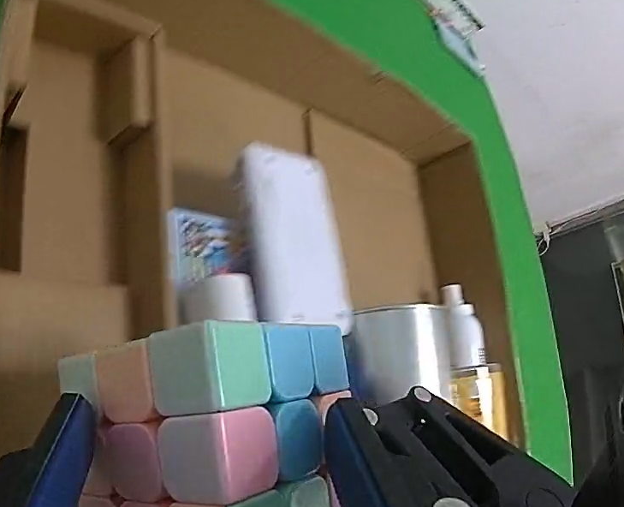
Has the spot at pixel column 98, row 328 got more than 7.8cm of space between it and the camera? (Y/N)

Y

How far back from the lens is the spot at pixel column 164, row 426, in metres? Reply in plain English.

The camera is separated from the spot at pixel column 164, row 426 by 0.104m.

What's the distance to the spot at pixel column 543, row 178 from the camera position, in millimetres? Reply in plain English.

The spot at pixel column 543, row 178 appears at a camera distance of 1881mm.

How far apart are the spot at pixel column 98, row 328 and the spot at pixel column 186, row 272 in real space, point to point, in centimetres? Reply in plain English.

The spot at pixel column 98, row 328 and the spot at pixel column 186, row 272 are 5.5cm apart.

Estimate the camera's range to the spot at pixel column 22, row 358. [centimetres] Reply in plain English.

Along the camera's viewing axis, the spot at pixel column 22, row 358 is 15.5cm out.

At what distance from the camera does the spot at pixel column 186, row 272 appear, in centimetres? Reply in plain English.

The spot at pixel column 186, row 272 appears at a camera distance of 22.9cm.

